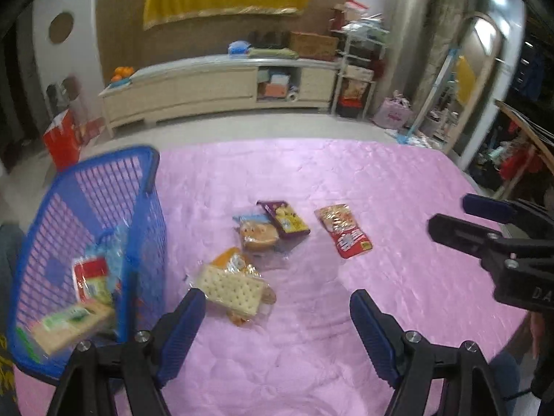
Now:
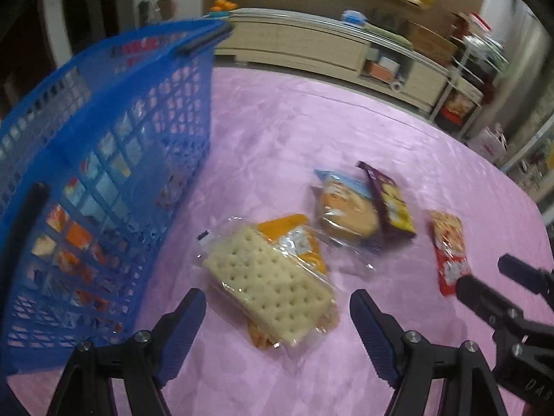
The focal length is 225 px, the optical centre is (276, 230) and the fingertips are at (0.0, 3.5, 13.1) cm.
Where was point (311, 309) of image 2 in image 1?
[255, 293]
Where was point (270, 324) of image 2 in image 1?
[237, 309]
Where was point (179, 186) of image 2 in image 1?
[160, 256]
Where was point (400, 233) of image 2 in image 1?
[296, 234]
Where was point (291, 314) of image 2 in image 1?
[246, 299]
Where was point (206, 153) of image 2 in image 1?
[165, 230]
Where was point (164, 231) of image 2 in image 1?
[162, 285]
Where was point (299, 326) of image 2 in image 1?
[252, 304]
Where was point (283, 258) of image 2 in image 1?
[231, 274]
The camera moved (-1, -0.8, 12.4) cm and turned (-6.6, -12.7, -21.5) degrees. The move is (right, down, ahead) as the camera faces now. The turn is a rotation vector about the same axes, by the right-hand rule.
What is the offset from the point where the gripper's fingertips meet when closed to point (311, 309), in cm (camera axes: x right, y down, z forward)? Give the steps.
In image 1: (255, 293)
Lens distortion: small
Corrected for the turn = (255, 293) rotated by (6.6, 12.7, 21.5) degrees = (288, 263)
Shift in y = 263 − 309 = -46 px
Pixels from centre = 263 − 230 = 33 px
Depth = (focal length × move down − pixels from centre × move ahead) / shift = (225 × (-0.8) − 33 × 12.4) / (-46) = (-180 − 409.2) / (-46) = -589.2 / (-46) = 12.8 cm
Right of the camera ≈ 2.1 cm
Down from the camera ≈ 4.8 cm
Offset = (right, down, depth) − fingertips = (2.1, 4.8, 12.8) − (0.0, 3.5, 13.1) = (2.1, 1.3, -0.3) cm
Would the fingertips close on that exact spot? maybe
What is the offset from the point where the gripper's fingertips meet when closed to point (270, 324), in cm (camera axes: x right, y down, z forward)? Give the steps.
In image 1: (237, 309)
Lens distortion: small
Corrected for the turn = (237, 309) rotated by (6.6, 12.7, 21.5) degrees = (266, 270)
Shift in y = 270 − 324 = -54 px
Pixels from centre = 270 − 230 = 40 px
Depth = (focal length × move down − pixels from centre × move ahead) / shift = (225 × (-0.8) − 40 × 12.4) / (-54) = (-180 − 496) / (-54) = -676 / (-54) = 12.5 cm
Right of the camera ≈ -0.4 cm
Down from the camera ≈ 5.6 cm
Offset = (right, down, depth) − fingertips = (-0.4, 5.6, 12.5) − (0.0, 3.5, 13.1) = (-0.4, 2.1, -0.6) cm
Would the fingertips close on that exact spot? no
